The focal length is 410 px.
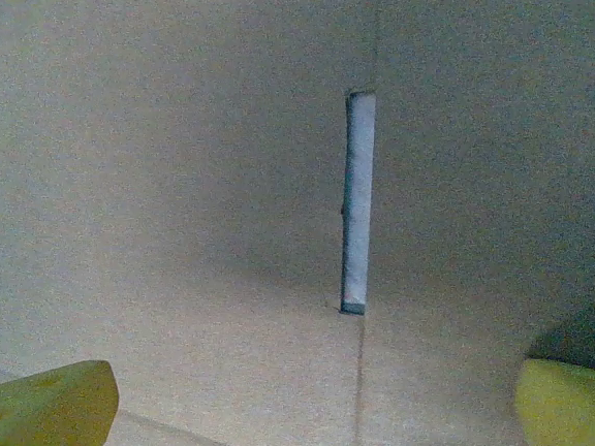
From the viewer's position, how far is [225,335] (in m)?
0.126

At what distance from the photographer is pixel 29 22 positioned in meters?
0.152

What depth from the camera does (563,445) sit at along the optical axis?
0.075 meters

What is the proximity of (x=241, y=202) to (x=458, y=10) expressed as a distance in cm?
7.4

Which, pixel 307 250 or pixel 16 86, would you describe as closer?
pixel 307 250

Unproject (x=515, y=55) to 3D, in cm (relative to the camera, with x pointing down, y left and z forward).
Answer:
(-3.8, -4.9, 8.9)

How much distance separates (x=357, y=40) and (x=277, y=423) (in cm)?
11.1

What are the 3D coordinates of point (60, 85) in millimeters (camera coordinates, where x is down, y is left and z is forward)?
(-50, 85, 148)

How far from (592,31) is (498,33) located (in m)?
0.018

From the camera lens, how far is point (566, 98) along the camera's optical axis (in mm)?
85

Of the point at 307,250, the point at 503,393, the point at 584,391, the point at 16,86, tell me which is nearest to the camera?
the point at 584,391

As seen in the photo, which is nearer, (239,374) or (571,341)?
(571,341)

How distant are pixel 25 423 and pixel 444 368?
87mm

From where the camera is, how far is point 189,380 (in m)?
0.133

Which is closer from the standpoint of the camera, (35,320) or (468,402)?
(468,402)

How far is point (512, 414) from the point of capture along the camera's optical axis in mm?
92

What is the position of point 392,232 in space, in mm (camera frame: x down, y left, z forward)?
(2, -24, 100)

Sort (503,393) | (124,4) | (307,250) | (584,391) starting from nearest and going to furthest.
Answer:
(584,391)
(503,393)
(307,250)
(124,4)

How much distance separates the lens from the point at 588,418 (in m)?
0.069

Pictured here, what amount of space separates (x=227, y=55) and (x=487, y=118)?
7.4 centimetres

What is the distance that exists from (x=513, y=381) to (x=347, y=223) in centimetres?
5.5

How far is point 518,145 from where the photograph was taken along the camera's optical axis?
8.8 cm

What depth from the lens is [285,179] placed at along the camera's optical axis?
4.49 inches
